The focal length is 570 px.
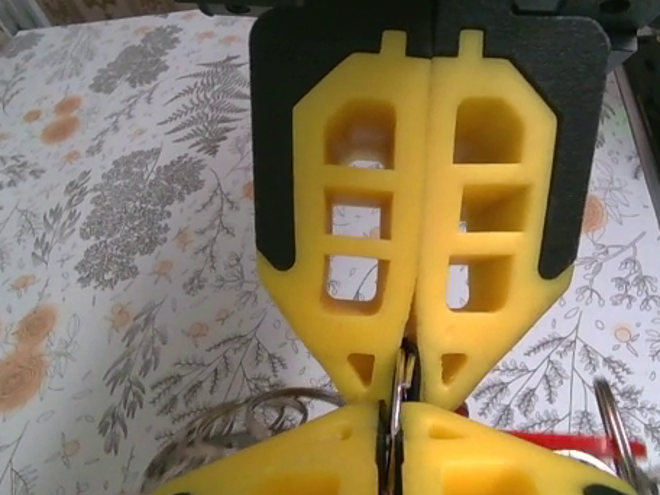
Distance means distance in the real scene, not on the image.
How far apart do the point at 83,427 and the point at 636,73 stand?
1.579 feet

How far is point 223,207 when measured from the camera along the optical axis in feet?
1.510

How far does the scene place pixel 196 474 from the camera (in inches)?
2.80

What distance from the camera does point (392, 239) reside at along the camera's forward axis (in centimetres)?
8.7

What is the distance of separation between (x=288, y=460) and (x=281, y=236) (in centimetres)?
3.3

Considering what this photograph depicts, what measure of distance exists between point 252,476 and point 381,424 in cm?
2.1

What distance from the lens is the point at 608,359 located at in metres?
0.311

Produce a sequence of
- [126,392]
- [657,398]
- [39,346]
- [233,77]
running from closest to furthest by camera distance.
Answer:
[657,398] → [126,392] → [39,346] → [233,77]

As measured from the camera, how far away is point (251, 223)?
443mm

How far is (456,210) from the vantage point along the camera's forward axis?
0.086m

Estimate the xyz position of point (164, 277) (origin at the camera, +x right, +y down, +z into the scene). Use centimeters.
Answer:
(-12.2, 2.2, 42.9)

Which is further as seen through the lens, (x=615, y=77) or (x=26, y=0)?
(x=26, y=0)

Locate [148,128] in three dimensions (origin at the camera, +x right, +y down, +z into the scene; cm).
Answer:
(-17.4, -11.5, 55.4)

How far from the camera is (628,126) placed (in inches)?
16.25

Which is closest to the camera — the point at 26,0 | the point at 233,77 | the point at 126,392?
the point at 126,392

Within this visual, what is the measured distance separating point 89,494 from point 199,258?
0.167 m

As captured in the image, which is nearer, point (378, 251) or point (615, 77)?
point (378, 251)

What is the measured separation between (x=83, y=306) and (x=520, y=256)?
40.4cm

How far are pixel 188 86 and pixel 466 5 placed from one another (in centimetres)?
54.8

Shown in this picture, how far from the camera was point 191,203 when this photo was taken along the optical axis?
1.551 feet

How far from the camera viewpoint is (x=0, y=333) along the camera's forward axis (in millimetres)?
432

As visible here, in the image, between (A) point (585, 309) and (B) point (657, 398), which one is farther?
(A) point (585, 309)

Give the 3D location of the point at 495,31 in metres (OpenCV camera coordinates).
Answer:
(0.024, -0.031, 0.078)
